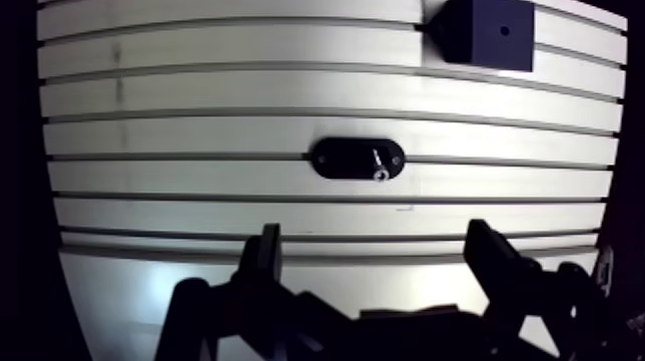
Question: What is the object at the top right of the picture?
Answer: A dark block with a small hole

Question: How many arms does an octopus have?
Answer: An octopus has eight arms.

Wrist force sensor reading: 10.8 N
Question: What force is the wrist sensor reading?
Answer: The wrist force sensor reads 10.8 N.

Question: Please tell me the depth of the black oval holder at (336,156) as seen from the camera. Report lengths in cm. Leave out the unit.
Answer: 41.8

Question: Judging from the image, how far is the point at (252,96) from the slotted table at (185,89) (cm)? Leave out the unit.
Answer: 7.6

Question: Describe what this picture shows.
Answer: A robot gripper's two dark fingers reach over a pale slotted surface that holds a black oval piece with a small metal bolt on it and a dark block near the top.

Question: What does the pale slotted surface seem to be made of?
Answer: Metal, probably aluminium

